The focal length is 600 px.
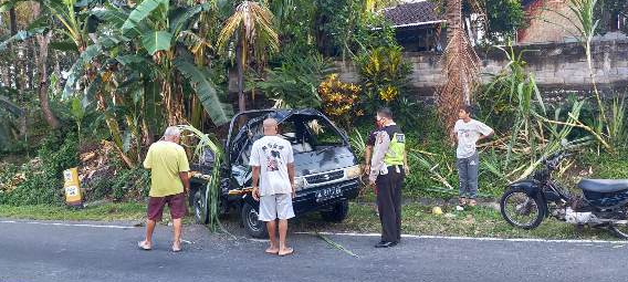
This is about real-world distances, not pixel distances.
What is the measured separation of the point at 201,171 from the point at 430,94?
6087mm

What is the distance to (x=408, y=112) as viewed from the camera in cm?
1298

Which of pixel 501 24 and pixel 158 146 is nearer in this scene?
pixel 158 146

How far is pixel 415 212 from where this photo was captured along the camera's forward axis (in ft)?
30.8

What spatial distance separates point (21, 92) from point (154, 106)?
1010 cm

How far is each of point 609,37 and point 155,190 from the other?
388 inches

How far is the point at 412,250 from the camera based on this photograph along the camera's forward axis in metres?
7.18

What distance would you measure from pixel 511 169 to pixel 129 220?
22.5 feet

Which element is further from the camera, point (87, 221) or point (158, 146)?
point (87, 221)

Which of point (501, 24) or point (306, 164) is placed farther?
point (501, 24)

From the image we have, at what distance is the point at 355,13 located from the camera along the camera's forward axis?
14.6 meters

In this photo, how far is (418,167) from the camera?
37.2ft

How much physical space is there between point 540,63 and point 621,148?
247 cm

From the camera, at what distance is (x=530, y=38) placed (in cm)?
1989

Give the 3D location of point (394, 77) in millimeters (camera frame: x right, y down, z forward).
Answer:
(1743, -1370, 12969)

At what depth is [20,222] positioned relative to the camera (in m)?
11.4

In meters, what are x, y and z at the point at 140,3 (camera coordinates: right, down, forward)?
(-3.00, -2.38, 10.36)

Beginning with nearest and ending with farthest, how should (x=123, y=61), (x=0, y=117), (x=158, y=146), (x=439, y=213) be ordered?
(x=158, y=146)
(x=439, y=213)
(x=123, y=61)
(x=0, y=117)

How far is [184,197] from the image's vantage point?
25.7ft

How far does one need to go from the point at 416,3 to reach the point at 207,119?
13.3 m

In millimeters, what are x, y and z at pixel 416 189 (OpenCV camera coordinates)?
(1830, 870, 10695)

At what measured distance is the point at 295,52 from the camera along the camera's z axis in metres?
14.4

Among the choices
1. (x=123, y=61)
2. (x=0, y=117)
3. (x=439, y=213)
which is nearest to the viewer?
(x=439, y=213)
